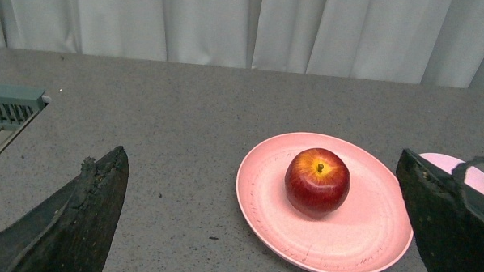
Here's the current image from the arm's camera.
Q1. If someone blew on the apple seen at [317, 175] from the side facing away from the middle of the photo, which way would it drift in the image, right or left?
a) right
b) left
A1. b) left

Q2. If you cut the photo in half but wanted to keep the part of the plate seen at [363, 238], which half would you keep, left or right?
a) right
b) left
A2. a) right

